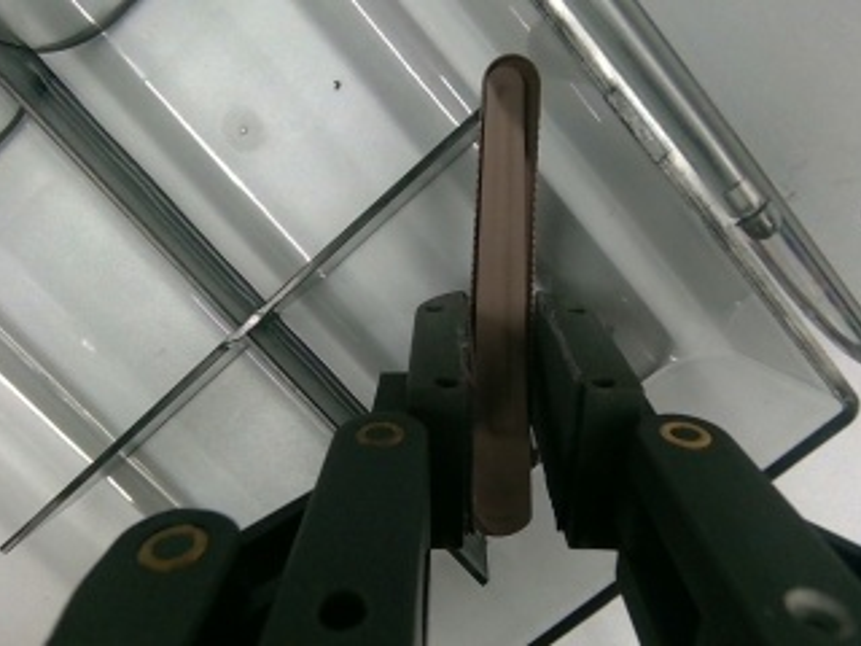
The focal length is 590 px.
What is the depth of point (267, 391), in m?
0.121
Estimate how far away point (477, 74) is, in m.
0.108
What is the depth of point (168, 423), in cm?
12.3
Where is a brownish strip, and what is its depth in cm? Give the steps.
Position in the image: (509, 114)
Edge pixels: (498, 534), (510, 58)
Apparent size = sqrt((510 - 498)^2 + (534 - 58)^2) = 476 px
Physical size ≈ 7.0 cm
Depth = focal length * physical size / apparent size = 590 * 7.0 / 476 = 8.7 cm
